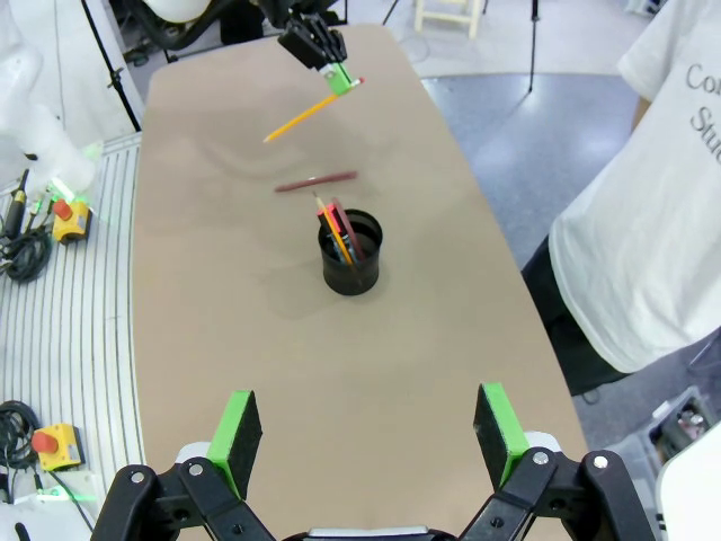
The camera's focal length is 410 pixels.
Depth of the holder located at (350, 254) from the viewer in cm? No need to be exact. Reply in plain English.
The distance from the camera to the holder located at (350, 254) is 54 centimeters.
Can you see whether the spot at pixel (625, 194) or the spot at pixel (489, 265) is farther from the camera? Reply in plain English.
When the spot at pixel (625, 194) and the spot at pixel (489, 265) are compared by camera distance, the farther is the spot at pixel (489, 265).
Of the spot at pixel (572, 192) and the spot at pixel (528, 98), which sits deeper in the scene? Reply in plain English.
Between the spot at pixel (572, 192) and the spot at pixel (528, 98), the more distant from the lens is the spot at pixel (528, 98).
The spot at pixel (492, 149) vs the spot at pixel (594, 468): how much deeper into the scene is the first in cm? No need to be exact. Reply in plain English.
The spot at pixel (492, 149) is farther from the camera than the spot at pixel (594, 468) by 192 centimeters.
